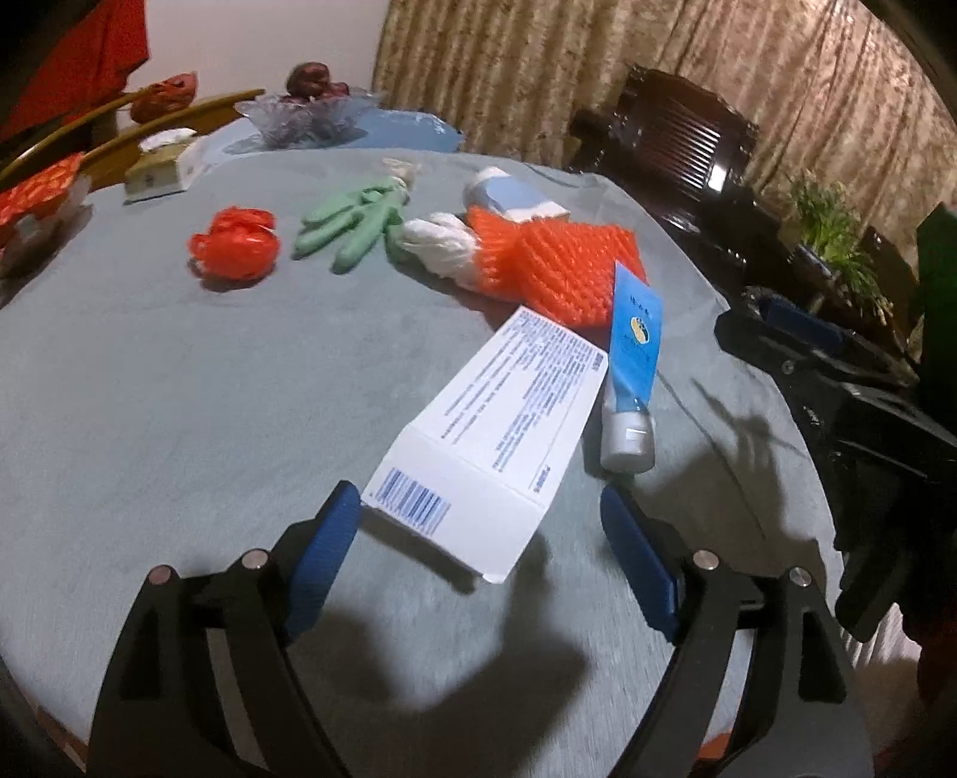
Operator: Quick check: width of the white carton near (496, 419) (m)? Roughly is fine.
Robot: I'd estimate 0.05 m.
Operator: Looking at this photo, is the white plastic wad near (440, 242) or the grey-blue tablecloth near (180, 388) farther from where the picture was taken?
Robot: The white plastic wad lies farther out.
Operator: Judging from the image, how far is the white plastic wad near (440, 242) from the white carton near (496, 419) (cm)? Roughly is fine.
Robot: Around 14 cm, point to point.
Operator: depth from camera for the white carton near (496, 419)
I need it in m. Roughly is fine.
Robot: Looks like 0.14 m.
